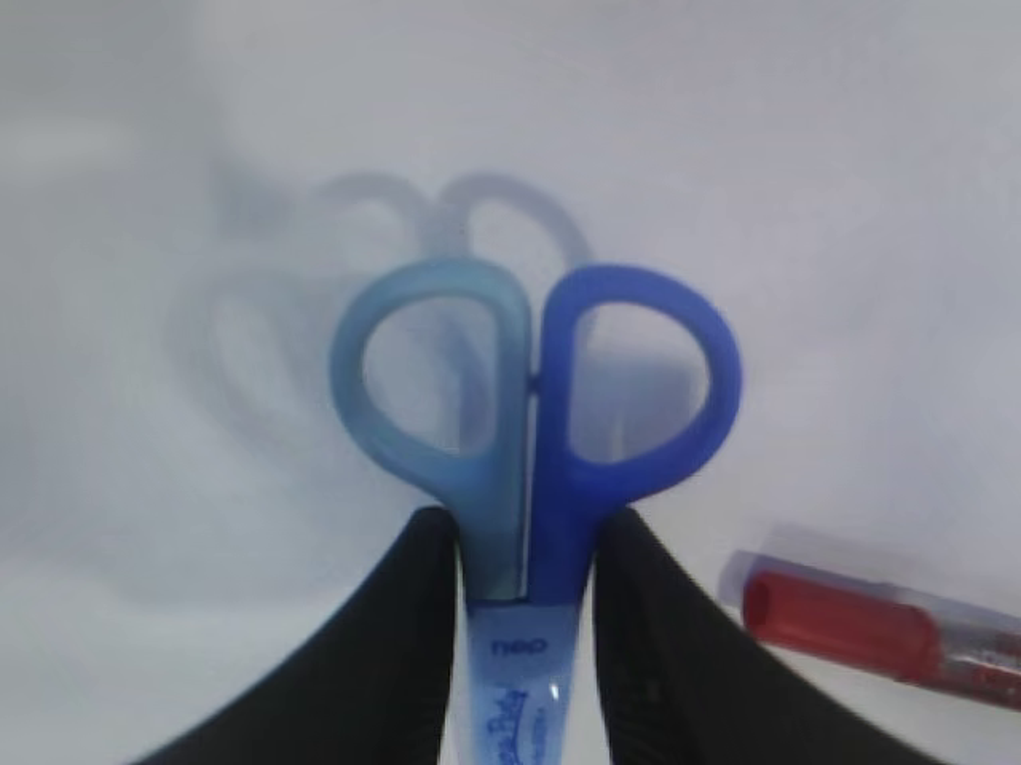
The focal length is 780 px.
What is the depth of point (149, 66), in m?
0.120
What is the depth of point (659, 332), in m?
0.136
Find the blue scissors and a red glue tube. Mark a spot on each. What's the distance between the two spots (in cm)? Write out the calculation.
Blue scissors: pixel (527, 545), depth ≈ 12.1 cm
Red glue tube: pixel (898, 641), depth ≈ 14.0 cm
Gap in the image plane ≈ 6.9 cm
Depth gap = 14.0 - 12.1 = 1.9 cm
Straight-line distance = √(gap in the image plane² + depth gap²) = √(6.9² + 1.9²) = 7.2 cm
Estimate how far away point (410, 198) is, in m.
0.127
